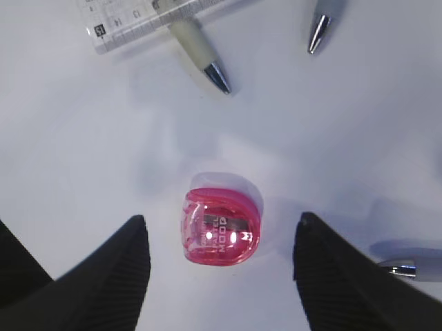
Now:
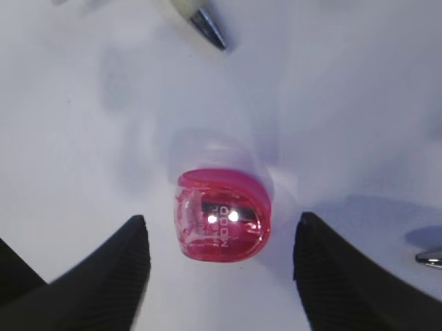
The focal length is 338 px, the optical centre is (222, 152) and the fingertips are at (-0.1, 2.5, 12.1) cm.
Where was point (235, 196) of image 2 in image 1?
[232, 211]
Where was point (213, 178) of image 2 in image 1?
[214, 194]
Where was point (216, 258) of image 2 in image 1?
[214, 263]
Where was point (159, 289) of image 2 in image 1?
[162, 291]
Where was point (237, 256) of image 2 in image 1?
[232, 260]
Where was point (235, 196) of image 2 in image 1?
[232, 210]
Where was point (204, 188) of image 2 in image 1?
[207, 202]
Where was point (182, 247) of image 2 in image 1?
[186, 253]
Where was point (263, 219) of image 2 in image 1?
[254, 230]
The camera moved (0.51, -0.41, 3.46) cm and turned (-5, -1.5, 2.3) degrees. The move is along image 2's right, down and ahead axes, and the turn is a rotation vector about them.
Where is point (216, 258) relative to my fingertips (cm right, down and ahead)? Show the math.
Match in image 1: (214, 263)
Lens distortion: small
Corrected for the turn = (214, 263) rotated by (5, 1.5, -2.3) degrees = (227, 231)
Parallax in y = 231 - 258 = -27 px
Pixels from centre = 231 - 152 = 79 px
Depth = (focal length * move down - pixels from centre * move ahead) / parallax = (338 * (-0.41) - 79 * 3.46) / (-27) = (-138.58 - 273.34) / (-27) = -411.92 / (-27) = 15.3 cm
Right of the camera = (x - centre x) * depth / focal length = (216 - 222) * 15.3 / 338 = -0.3 cm
Down from the camera = (y - centre y) * depth / focal length = (258 - 152) * 15.3 / 338 = 4.8 cm
From the fingertips = (right, down, depth) - fingertips = (-0.3, 4.8, 15.3) - (-0.1, 2.5, 12.1) = (-0.2, 2.3, 3.2) cm
Between the fingers? no
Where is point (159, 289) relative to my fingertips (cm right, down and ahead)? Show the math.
Match in image 1: (162, 291)
Lens distortion: small
Corrected for the turn = (162, 291) rotated by (5, 1.5, -2.3) degrees = (178, 259)
Parallax in y = 259 - 289 = -30 px
Pixels from centre = 259 - 152 = 107 px
Depth = (focal length * move down - pixels from centre * move ahead) / parallax = (338 * (-0.41) - 107 * 3.46) / (-30) = (-138.58 - 370.22) / (-30) = -508.8 / (-30) = 17.0 cm
Right of the camera = (x - centre x) * depth / focal length = (159 - 222) * 17.0 / 338 = -3.2 cm
Down from the camera = (y - centre y) * depth / focal length = (289 - 152) * 17.0 / 338 = 6.9 cm
From the fingertips = (right, down, depth) - fingertips = (-3.2, 6.9, 17.0) - (-0.1, 2.5, 12.1) = (-3.1, 4.4, 4.9) cm
Between the fingers? no
